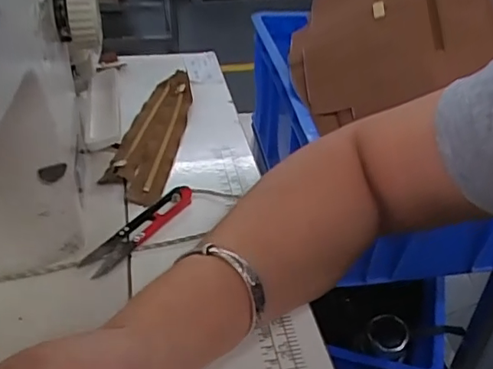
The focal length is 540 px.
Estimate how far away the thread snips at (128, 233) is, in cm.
39.4
